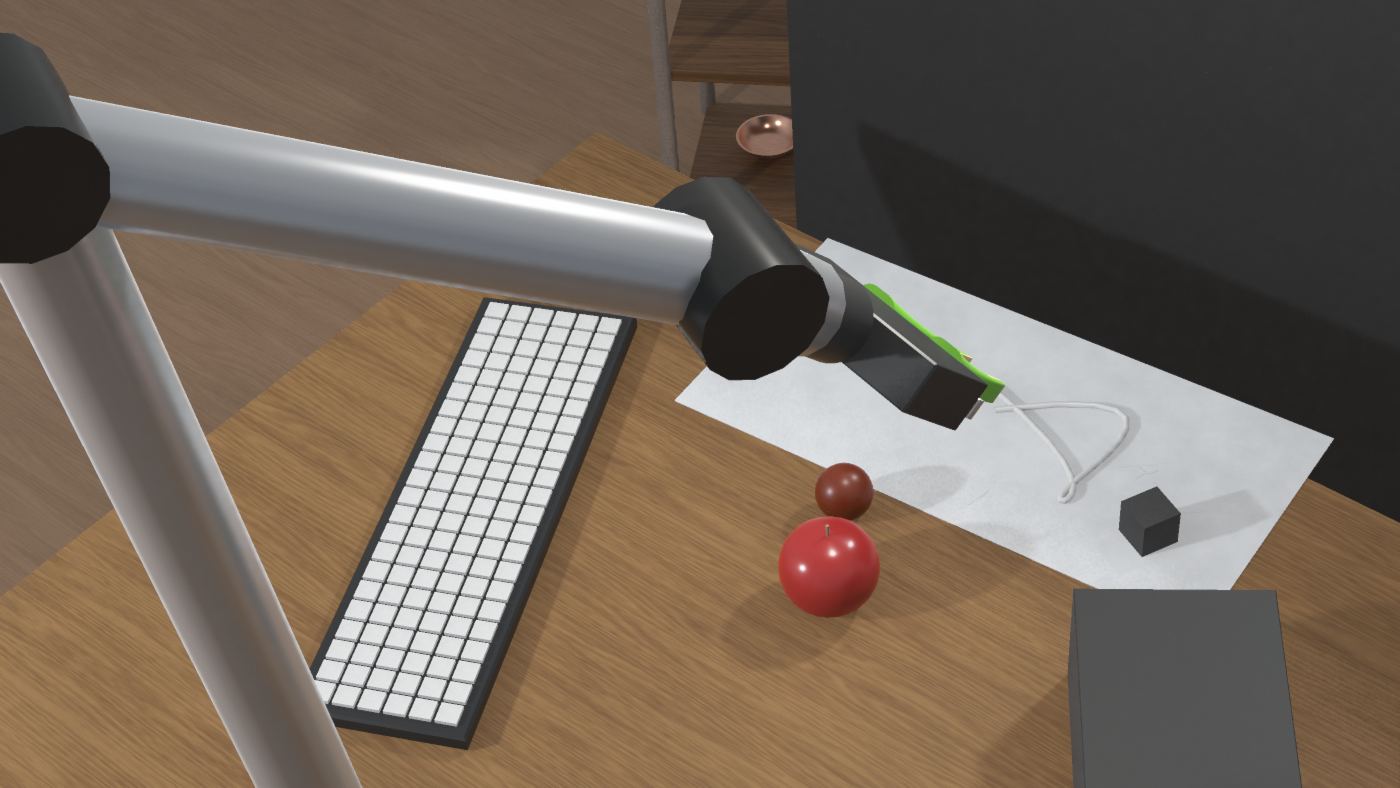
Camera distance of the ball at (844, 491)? Approximately 1.82m.
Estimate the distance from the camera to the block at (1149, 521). Approximately 1.79m.
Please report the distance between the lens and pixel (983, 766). Approximately 1.68m.
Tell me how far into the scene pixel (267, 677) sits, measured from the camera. Approximately 1.26m.
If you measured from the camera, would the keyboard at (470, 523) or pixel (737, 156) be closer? The keyboard at (470, 523).
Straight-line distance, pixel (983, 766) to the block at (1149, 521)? Approximately 0.23m.
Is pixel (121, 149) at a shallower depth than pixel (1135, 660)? Yes.
